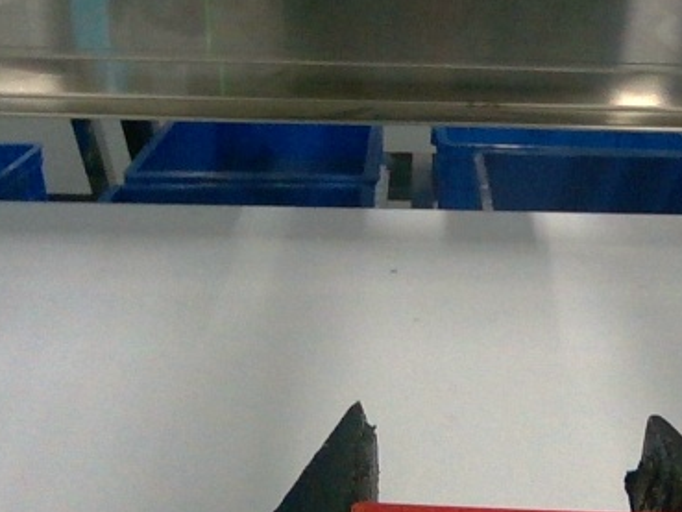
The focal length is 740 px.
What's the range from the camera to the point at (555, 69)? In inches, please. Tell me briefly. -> 14.5 inches from the camera.
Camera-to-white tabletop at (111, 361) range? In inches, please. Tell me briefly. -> Maybe 15.3 inches.
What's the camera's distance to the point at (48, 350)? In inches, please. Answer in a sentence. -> Its depth is about 15.6 inches.
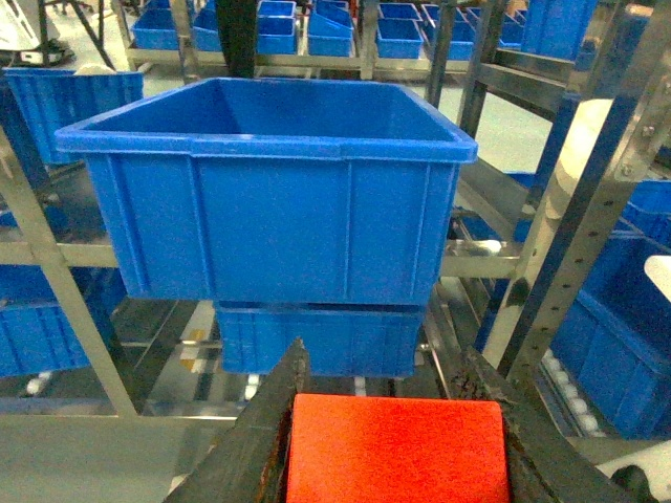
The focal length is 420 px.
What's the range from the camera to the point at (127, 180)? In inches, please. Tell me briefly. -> 14.1 inches from the camera.
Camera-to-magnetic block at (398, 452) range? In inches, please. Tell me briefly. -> Maybe 2.6 inches.
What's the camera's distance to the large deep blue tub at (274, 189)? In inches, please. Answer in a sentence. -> Its depth is about 14.2 inches.
